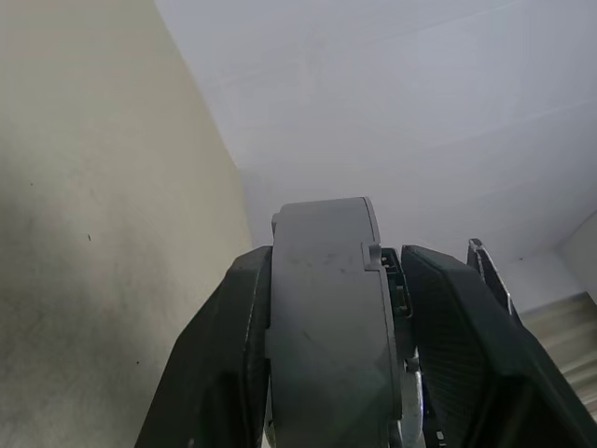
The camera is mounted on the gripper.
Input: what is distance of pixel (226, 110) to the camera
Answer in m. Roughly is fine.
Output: 0.63 m
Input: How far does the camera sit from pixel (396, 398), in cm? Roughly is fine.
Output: 7 cm
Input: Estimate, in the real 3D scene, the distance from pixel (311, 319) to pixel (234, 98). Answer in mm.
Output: 597 mm
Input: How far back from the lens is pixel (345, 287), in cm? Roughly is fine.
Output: 8 cm
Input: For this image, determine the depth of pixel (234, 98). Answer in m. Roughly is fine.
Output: 0.62 m
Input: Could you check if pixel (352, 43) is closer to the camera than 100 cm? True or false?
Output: True
